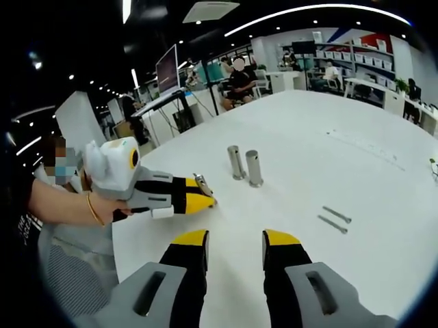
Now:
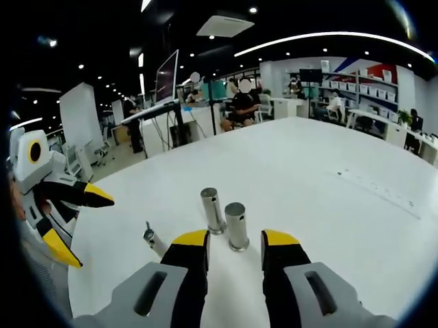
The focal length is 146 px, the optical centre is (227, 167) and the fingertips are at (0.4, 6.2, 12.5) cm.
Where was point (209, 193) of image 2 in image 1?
[232, 148]
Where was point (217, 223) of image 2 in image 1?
[239, 171]
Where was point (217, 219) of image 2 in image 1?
[239, 169]
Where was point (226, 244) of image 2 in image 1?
[247, 185]
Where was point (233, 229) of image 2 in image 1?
[251, 169]
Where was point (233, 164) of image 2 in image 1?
[241, 134]
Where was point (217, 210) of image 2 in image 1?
[239, 161]
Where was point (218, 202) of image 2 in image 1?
[239, 155]
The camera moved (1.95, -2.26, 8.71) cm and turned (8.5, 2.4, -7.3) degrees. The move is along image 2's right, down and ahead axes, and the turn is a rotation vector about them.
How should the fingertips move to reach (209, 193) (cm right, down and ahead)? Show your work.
Match in image 1: (232, 148)
Lens distortion: small
With the camera's turn undone = (232, 148) rotated by (-8.5, -2.4, 7.3) degrees = (227, 170)
Parallax in y = 170 − 193 = -23 px
Pixels from centre = 170 − 167 = 3 px
Depth = (focal length × move down − pixels from centre × move ahead) ÷ parallax = (146 × (-2.26) − 3 × 8.71) ÷ (-23) = (-329.96 − 26.13) ÷ (-23) = -356.09 ÷ (-23) = 15.5 cm
Right of the camera = (x − centre x) × depth ÷ focal length = (209 − 227) × 15.5 ÷ 146 = -1.9 cm
Down from the camera = (y − centre y) × depth ÷ focal length = (193 − 167) × 15.5 ÷ 146 = 2.8 cm
Offset = (right, down, depth) − fingertips = (-1.9, 2.8, 15.5) − (0.4, 6.2, 12.5) = (-2.3, -3.4, 3.0) cm
Would the fingertips close on that exact spot? no
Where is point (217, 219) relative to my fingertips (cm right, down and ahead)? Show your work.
Match in image 1: (239, 169)
Lens distortion: too large to triangulate
Estimated depth ≈ 17.0 cm
Right of the camera ≈ -1.3 cm
Down from the camera ≈ 6.5 cm
Offset = (right, down, depth) − fingertips = (-1.3, 6.5, 17.0) − (0.4, 6.2, 12.5) = (-1.7, 0.3, 4.5) cm
Would the fingertips close on that exact spot? no
